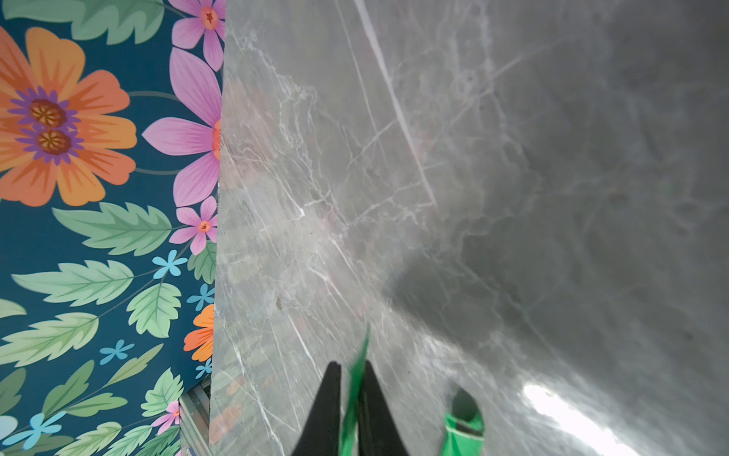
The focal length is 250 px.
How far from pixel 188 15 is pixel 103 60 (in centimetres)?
6.4

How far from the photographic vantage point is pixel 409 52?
0.280 feet

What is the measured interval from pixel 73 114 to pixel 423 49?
0.23 m

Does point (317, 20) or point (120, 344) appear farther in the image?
point (120, 344)

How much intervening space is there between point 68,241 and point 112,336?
0.367ft

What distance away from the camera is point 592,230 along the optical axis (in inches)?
2.61

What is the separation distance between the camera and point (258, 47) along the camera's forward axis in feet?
0.42

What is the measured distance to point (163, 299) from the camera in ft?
0.92

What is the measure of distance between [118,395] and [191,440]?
0.14 metres

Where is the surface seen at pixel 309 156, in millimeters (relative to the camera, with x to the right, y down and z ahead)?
(-21, -33, 122)

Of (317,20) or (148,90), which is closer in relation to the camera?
(317,20)

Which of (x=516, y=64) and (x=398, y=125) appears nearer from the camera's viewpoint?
(x=516, y=64)

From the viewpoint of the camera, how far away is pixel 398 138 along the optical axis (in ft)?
0.31

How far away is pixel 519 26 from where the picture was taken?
0.07 metres

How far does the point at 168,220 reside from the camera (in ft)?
0.80

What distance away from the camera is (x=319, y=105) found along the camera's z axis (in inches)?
4.42

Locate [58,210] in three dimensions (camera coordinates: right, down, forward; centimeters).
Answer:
(-21.4, -1.3, 18.5)

